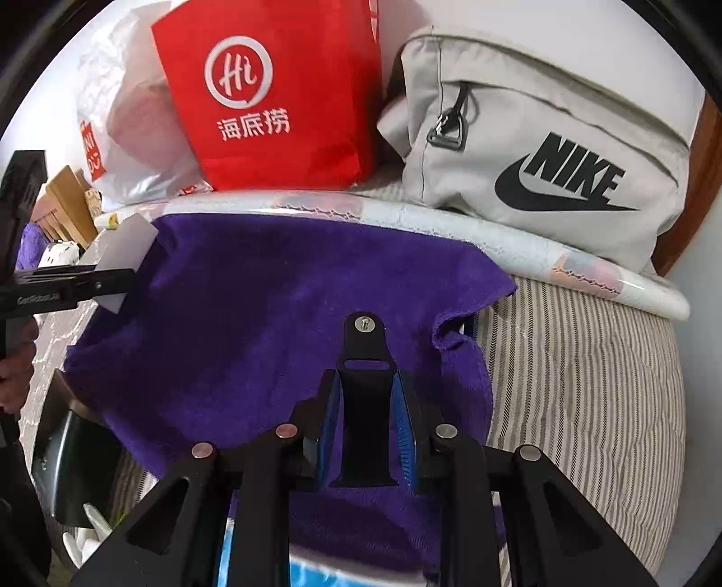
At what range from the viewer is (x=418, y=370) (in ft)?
0.571

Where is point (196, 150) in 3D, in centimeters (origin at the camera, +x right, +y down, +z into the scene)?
(-22.3, -20.5, 27.1)

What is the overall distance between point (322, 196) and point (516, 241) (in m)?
0.168

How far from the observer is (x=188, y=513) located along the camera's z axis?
3.9 centimetres

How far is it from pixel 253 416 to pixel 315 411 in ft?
0.337

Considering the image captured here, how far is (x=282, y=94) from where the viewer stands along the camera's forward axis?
0.196 meters

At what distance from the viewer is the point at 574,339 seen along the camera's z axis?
184 mm

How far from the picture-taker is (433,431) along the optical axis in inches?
2.97

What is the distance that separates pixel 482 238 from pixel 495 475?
17.6 cm

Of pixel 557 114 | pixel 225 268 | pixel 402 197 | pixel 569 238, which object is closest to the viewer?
pixel 557 114

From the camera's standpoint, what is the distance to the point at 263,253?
233 mm

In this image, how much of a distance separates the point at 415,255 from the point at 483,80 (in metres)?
0.160

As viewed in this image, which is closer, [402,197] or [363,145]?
[363,145]

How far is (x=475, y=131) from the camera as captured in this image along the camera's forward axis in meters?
0.176

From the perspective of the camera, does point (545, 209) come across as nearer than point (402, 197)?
Yes

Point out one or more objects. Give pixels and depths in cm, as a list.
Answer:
- red Haidilao bag [275,95]: 19.7 cm

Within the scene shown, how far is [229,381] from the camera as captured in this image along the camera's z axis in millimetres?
175

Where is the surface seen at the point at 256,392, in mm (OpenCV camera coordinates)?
(-74, 57, 171)
